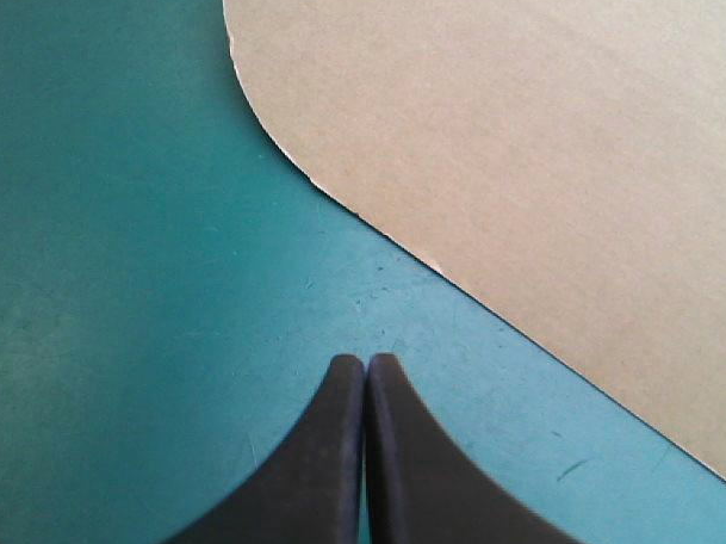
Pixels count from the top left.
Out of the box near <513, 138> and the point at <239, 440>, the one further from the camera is the box near <513, 138>.
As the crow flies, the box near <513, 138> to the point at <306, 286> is 103 millimetres.
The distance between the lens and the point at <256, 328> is 218 millimetres.
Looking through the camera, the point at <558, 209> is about 229 millimetres away.
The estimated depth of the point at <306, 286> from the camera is 223 millimetres.
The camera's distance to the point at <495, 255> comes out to 224 millimetres.
